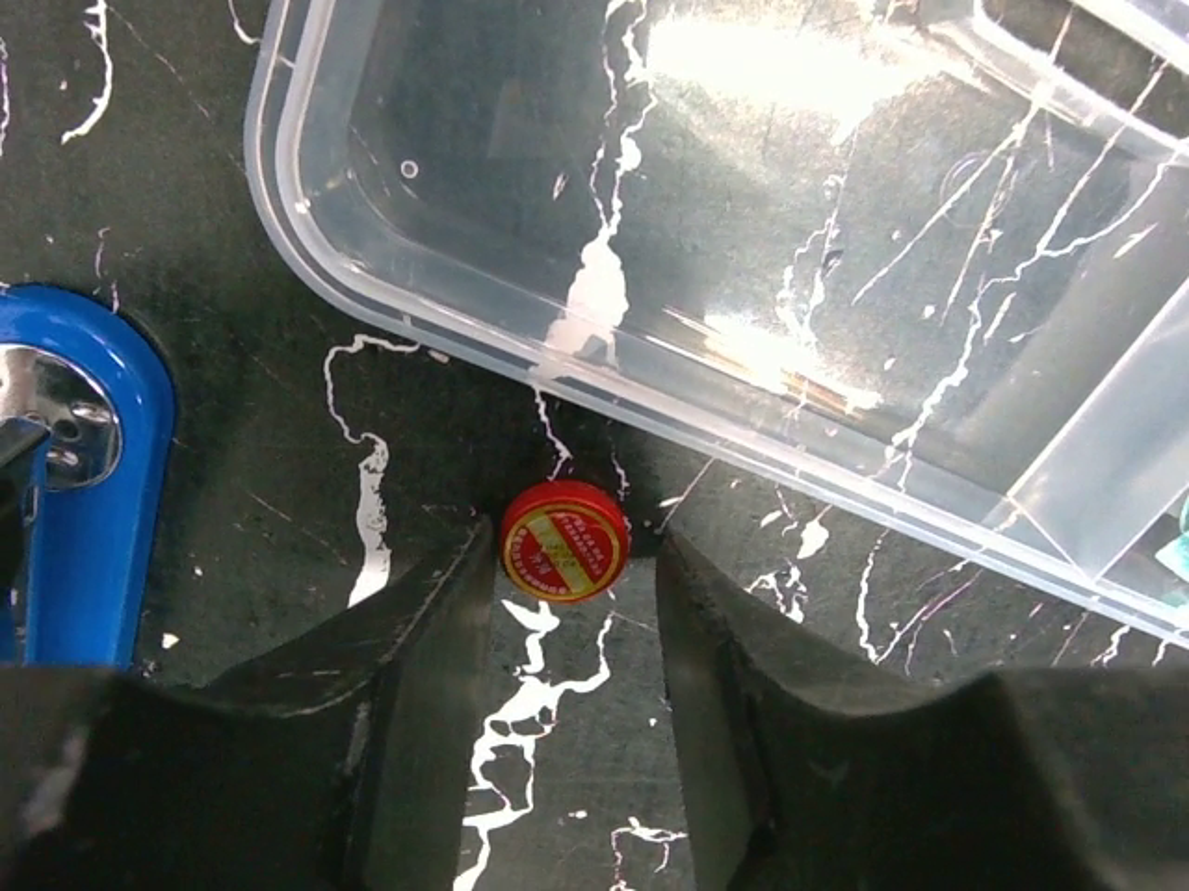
Tell me the distance between the camera and the small round red tin.
(A) 6.8cm (B) 14.1cm
Answer:
(B)
Would you mind estimating how wide the small round red tin is?
(A) 1.4cm (B) 2.5cm
Answer:
(B)
